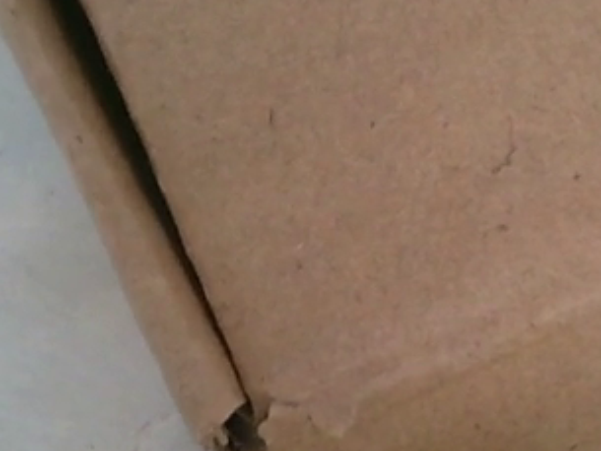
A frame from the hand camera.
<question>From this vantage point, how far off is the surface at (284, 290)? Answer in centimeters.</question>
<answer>about 8.6 cm</answer>
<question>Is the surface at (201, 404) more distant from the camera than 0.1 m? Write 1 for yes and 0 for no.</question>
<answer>0</answer>
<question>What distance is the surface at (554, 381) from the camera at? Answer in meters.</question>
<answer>about 0.088 m</answer>
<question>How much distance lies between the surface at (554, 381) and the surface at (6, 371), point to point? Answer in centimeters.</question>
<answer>about 7.7 cm</answer>
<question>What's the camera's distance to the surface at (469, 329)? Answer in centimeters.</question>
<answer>about 8.7 cm</answer>
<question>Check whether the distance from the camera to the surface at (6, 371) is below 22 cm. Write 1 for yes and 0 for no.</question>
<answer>1</answer>
